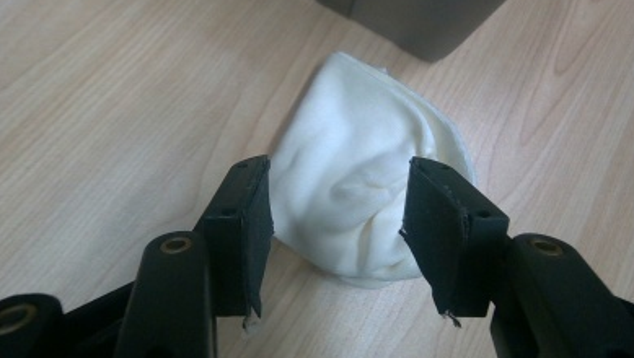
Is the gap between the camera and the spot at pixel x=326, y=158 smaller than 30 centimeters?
yes
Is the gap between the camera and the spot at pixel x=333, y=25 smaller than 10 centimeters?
no
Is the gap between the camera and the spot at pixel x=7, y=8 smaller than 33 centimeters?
yes
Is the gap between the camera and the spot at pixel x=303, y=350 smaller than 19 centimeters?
yes
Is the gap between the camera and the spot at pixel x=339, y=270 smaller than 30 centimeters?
yes
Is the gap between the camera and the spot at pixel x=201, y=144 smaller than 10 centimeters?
no
